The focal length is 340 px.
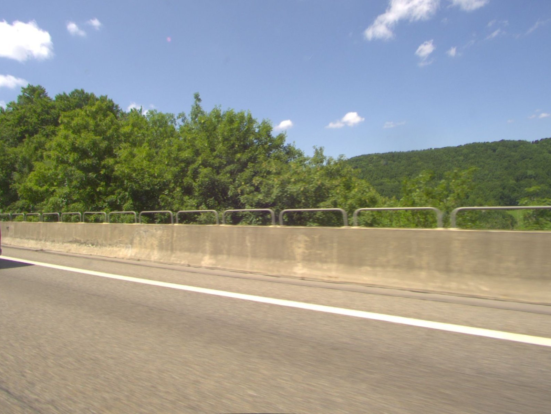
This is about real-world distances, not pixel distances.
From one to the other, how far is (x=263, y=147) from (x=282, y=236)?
13034mm

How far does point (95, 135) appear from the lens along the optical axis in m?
20.0

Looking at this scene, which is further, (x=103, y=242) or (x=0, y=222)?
(x=103, y=242)

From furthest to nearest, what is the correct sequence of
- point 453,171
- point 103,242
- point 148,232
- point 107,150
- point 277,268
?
point 107,150 > point 453,171 > point 103,242 > point 148,232 > point 277,268

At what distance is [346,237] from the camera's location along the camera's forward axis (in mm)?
7519

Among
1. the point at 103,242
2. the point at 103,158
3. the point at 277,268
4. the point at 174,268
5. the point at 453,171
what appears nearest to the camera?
the point at 277,268

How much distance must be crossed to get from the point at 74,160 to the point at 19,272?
14169mm

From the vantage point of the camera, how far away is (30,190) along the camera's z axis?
90.6ft

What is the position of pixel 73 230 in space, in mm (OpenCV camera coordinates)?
(-8410, 954, 13584)

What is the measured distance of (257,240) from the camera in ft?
28.5

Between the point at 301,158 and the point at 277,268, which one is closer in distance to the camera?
the point at 277,268

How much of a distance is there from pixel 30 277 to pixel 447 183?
20.4 meters

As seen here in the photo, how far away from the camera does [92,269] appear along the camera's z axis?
9107 millimetres

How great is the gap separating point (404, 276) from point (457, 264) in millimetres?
940

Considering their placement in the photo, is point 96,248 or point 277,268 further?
point 96,248

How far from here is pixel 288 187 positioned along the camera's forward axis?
13702mm

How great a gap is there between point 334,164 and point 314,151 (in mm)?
2100

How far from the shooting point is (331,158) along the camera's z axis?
26152mm

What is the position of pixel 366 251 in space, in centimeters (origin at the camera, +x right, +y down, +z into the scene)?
(192, 91, 727)

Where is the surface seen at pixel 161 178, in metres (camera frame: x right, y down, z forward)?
(-6.47, -1.52, 18.84)

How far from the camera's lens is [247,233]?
8845 millimetres

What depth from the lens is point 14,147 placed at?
3671cm

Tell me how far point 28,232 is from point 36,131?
40371 millimetres
